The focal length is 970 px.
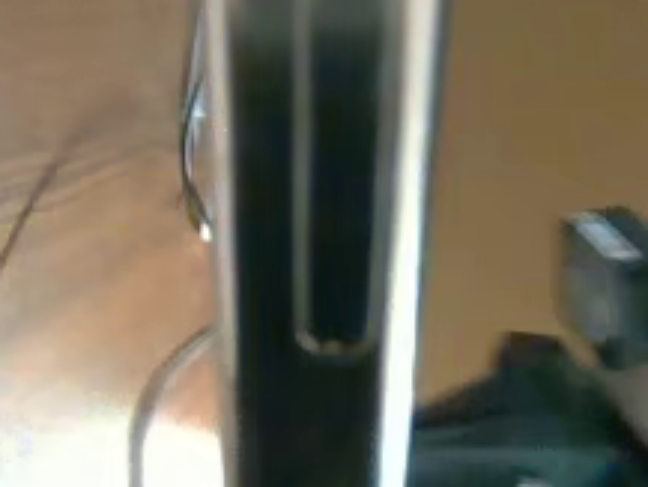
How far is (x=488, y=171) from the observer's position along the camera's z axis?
2.990 feet

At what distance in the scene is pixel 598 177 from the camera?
0.886 metres

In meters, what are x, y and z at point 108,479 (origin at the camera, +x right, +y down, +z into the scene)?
(-0.139, 0.152, 0.625)

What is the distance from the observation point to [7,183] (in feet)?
1.322

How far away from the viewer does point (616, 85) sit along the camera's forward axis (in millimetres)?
867

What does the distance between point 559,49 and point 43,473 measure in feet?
1.932

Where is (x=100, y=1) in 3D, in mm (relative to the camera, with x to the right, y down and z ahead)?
(-102, -110, 441)

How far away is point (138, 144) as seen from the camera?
526 millimetres

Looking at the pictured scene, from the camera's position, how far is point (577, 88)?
87.6cm

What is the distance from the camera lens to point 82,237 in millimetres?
485

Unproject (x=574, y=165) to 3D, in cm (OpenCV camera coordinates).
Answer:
(23.0, -7.1, 89.0)

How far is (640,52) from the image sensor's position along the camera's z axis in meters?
0.857

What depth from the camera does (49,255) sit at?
458 millimetres
